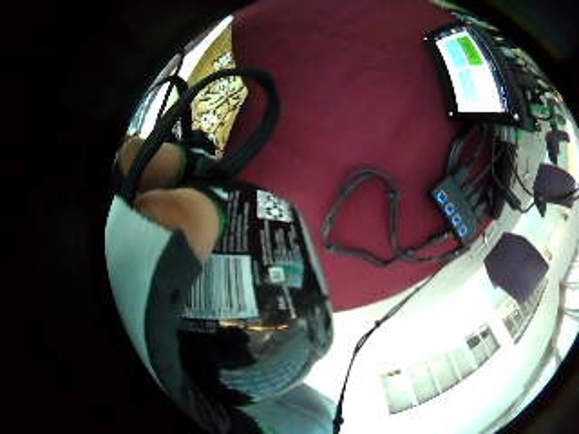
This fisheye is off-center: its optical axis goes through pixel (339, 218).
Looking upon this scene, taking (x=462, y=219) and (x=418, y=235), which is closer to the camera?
(x=462, y=219)

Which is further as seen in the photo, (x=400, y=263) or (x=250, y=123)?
(x=400, y=263)

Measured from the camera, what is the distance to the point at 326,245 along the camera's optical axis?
0.186 metres

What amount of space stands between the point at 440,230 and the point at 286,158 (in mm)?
255

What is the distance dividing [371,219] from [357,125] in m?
0.113

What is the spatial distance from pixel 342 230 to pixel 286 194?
0.083 m

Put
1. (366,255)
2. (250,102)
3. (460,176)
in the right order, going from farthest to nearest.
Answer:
(366,255)
(460,176)
(250,102)

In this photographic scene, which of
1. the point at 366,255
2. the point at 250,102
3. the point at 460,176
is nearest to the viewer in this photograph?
the point at 250,102

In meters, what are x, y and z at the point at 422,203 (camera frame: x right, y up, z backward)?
(0.114, 0.021, -0.183)

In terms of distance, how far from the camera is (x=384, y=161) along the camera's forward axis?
0.149m

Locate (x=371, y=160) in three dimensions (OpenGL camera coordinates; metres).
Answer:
(0.034, 0.062, -0.147)

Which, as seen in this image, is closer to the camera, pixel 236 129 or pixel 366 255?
pixel 236 129

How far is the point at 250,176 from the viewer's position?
0.139 metres

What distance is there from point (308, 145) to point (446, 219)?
0.186 metres

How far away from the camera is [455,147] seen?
0.442ft

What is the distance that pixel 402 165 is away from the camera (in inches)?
6.02

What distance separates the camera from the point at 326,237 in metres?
0.180

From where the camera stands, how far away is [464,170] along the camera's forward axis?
0.139 meters

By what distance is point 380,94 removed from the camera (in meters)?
0.109

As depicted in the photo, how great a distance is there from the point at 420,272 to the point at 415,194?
0.647 ft

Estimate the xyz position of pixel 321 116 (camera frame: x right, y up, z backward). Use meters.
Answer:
(-0.017, 0.097, -0.118)

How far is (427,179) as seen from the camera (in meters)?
0.165

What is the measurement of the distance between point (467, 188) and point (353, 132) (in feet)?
0.534
